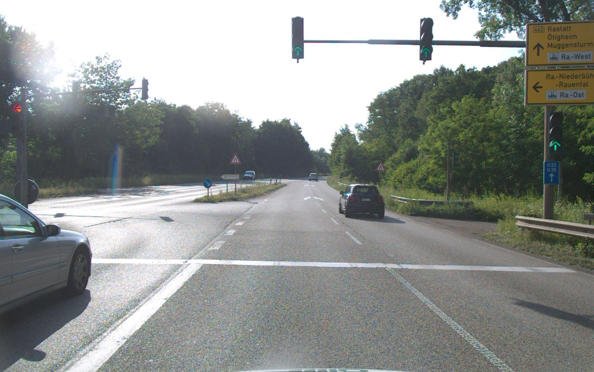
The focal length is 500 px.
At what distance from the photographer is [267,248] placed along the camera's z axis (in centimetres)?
1140

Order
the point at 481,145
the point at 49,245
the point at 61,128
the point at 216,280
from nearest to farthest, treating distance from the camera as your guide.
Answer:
the point at 49,245
the point at 216,280
the point at 481,145
the point at 61,128

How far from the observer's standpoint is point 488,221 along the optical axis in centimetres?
2146

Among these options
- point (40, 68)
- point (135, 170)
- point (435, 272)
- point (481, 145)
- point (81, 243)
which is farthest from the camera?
point (135, 170)

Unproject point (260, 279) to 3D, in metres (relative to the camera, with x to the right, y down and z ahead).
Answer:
(-0.65, 1.44, 7.84)

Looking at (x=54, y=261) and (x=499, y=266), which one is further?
(x=499, y=266)

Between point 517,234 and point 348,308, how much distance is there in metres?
9.81

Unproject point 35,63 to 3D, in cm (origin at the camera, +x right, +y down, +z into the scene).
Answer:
(-2308, -983, 4325)

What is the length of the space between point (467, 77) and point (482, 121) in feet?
114

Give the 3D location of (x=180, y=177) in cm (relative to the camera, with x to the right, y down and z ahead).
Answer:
(-1691, -75, 6958)

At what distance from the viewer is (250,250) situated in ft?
36.4

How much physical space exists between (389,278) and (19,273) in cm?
533

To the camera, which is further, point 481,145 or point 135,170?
point 135,170

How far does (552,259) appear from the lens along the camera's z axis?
35.3 ft

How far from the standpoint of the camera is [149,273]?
8132mm

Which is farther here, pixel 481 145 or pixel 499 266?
pixel 481 145

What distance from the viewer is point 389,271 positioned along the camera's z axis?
8.81 metres

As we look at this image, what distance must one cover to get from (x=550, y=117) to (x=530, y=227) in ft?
78.2

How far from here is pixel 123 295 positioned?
22.0 feet

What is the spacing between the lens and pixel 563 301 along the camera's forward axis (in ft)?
22.1

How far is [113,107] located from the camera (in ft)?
178

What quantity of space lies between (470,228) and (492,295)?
38.2 feet

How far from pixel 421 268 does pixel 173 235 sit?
285 inches
